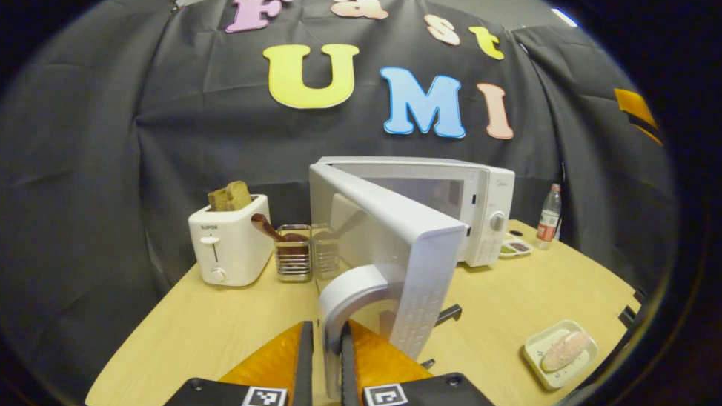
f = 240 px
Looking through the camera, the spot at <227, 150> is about six hundred seventy-nine millimetres away.
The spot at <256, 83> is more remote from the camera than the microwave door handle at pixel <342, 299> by five hundred forty-two millimetres.
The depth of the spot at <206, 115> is six hundred twenty-two millimetres.
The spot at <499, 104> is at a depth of nine hundred five millimetres.
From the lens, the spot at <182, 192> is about six hundred sixty-one millimetres away.
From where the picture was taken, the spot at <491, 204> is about four hundred sixty-nine millimetres away.
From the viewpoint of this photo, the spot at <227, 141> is six hundred seventy-one millimetres away.
